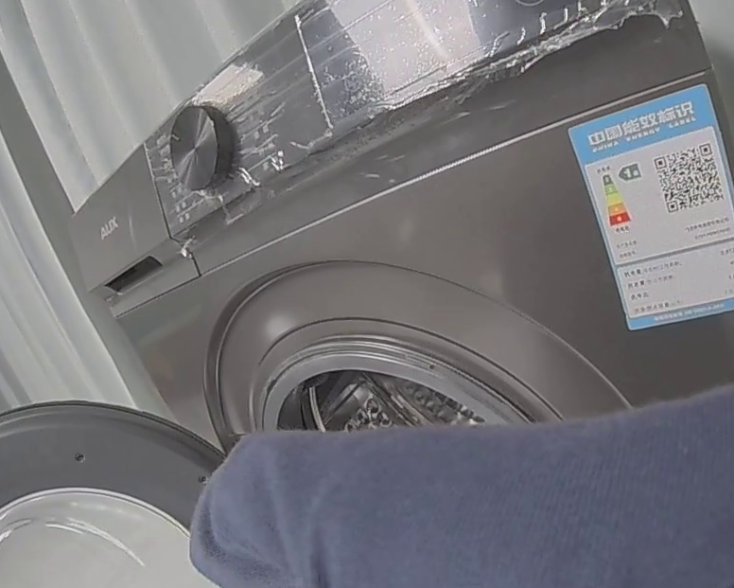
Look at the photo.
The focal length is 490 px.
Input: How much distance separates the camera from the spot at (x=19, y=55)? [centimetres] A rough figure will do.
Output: 126cm.
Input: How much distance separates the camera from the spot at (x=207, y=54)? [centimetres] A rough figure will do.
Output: 97cm.
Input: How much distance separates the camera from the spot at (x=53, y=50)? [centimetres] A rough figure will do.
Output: 120cm.
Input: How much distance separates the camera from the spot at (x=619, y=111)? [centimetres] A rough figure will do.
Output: 20cm.
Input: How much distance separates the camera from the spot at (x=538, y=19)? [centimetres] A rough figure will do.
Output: 20cm.
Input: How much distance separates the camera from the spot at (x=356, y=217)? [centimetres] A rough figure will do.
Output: 30cm.
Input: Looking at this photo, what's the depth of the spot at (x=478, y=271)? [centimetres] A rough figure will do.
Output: 28cm.
